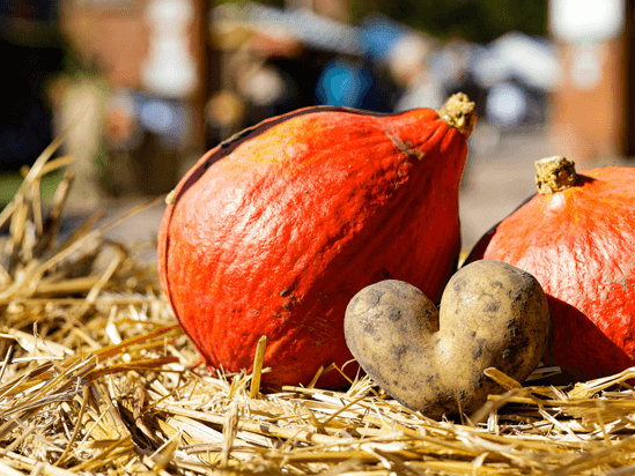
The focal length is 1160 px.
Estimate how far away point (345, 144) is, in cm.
65.2
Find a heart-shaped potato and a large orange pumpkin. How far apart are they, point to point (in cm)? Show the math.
Heart-shaped potato: at (450, 336), depth ≈ 62.3 cm
Large orange pumpkin: at (311, 231), depth ≈ 64.3 cm
Gap in the image plane ≈ 9.5 cm
Depth gap = 64.3 - 62.3 = 2.0 cm
Total distance = √(gap in the image plane² + depth gap²) = √(9.5² + 2.0²) = 9.7 cm
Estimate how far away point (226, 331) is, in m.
0.651
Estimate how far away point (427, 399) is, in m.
0.623
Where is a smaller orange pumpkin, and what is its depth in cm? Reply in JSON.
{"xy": [629, 266], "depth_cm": 64.0}
